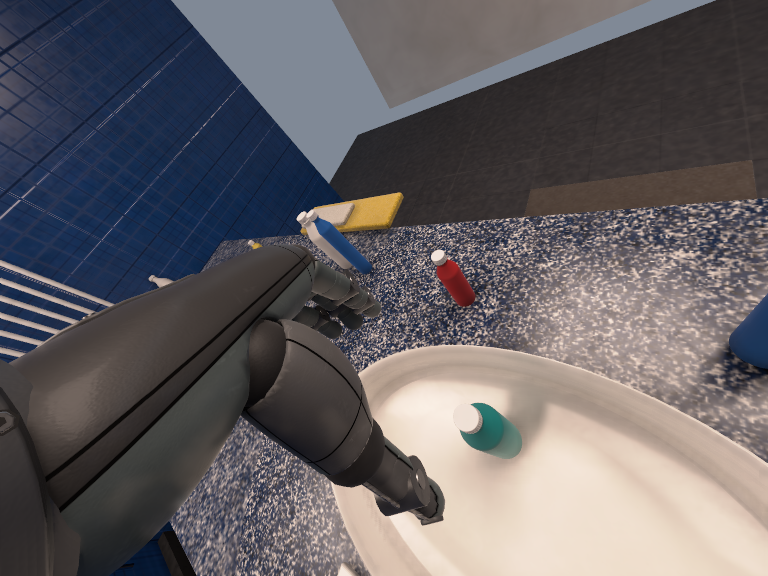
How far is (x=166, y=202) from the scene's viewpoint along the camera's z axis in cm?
175.9

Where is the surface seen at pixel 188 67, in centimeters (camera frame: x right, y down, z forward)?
(-125.2, -141.2, 179.6)

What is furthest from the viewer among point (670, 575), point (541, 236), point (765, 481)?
point (541, 236)

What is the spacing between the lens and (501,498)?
446 millimetres

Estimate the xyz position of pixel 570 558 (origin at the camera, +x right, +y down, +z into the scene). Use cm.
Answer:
(25.1, 36.4, 37.7)

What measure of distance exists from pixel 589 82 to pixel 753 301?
241.6 centimetres

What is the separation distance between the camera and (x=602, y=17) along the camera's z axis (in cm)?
231.1

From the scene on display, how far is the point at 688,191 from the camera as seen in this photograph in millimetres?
1327

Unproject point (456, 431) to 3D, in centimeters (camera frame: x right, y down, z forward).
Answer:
(13.7, 27.1, 52.9)

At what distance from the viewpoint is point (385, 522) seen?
486mm

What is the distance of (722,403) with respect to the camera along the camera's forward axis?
0.385 meters

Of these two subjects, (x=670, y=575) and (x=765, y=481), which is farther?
(x=670, y=575)

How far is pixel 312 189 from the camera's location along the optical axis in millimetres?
2587

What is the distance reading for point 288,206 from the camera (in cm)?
241.2

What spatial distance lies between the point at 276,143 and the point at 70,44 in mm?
1123

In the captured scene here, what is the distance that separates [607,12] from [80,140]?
3788mm

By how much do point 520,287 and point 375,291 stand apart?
0.402 m

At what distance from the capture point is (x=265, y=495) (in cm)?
69.1

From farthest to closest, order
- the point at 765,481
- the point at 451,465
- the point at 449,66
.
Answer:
the point at 449,66, the point at 451,465, the point at 765,481

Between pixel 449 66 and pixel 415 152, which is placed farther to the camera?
pixel 449 66

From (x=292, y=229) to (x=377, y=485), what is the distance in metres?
2.544

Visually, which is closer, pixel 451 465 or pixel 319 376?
pixel 319 376

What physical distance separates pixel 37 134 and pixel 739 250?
2.516 metres
